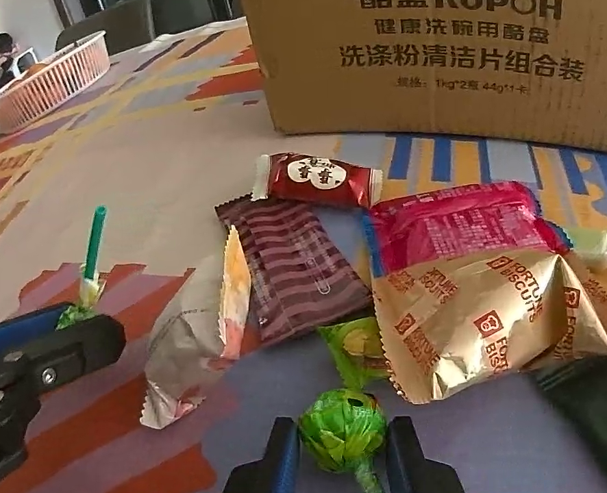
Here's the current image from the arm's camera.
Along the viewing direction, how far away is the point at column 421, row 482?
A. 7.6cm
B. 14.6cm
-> A
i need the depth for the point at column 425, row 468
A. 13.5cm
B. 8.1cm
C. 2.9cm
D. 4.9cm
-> B
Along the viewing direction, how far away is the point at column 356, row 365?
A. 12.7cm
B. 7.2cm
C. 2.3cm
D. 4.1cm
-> A
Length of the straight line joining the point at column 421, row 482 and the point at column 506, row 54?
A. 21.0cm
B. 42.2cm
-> A
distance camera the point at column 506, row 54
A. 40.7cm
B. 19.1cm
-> B
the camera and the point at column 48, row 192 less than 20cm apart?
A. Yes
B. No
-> B
